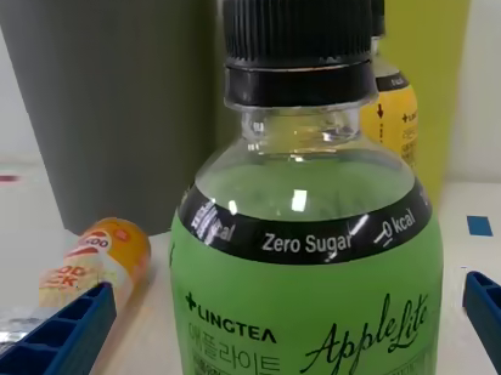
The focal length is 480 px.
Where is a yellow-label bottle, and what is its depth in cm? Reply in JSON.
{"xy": [395, 108], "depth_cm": 20.9}
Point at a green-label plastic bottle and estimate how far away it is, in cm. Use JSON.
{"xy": [310, 347], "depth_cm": 8.5}
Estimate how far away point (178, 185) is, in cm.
43.3
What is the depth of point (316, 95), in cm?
8.7
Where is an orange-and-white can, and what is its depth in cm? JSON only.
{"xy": [90, 262], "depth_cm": 29.6}
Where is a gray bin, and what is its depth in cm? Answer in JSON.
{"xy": [122, 92], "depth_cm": 37.8}
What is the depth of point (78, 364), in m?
0.120
